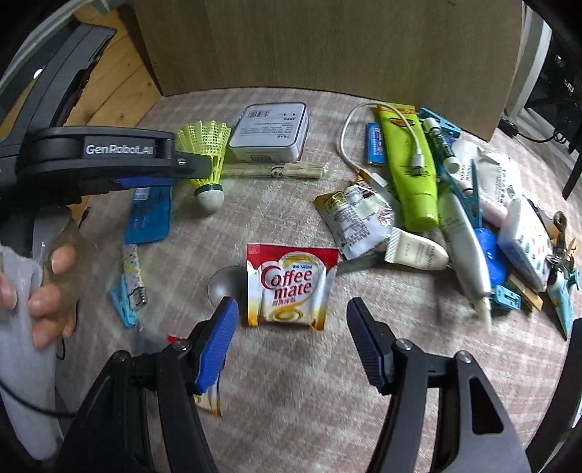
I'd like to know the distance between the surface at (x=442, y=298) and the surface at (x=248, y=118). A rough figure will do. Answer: 0.24 m
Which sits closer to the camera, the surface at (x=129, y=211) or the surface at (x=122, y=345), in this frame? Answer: The surface at (x=122, y=345)
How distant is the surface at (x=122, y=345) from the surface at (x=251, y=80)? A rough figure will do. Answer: 0.37 m
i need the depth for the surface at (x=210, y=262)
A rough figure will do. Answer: 0.18 m
